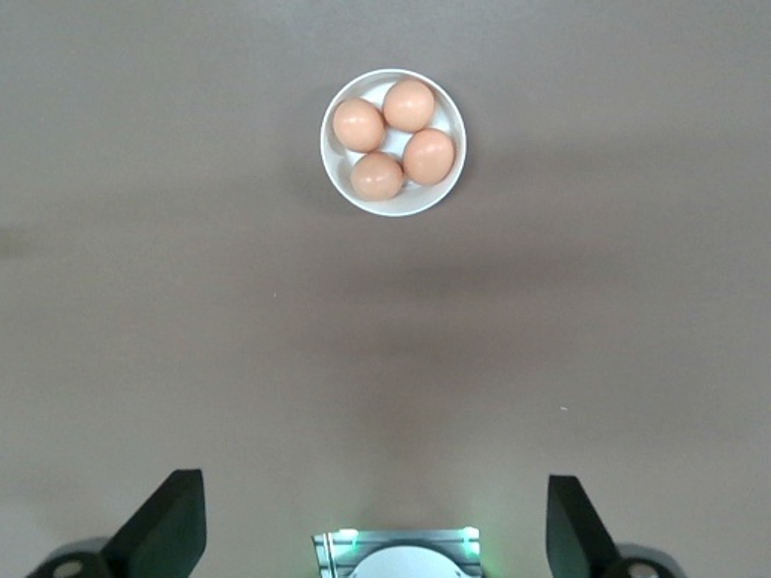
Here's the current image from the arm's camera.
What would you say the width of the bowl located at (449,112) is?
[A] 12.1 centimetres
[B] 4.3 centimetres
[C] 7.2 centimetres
A
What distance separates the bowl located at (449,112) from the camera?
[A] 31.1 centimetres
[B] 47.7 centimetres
B
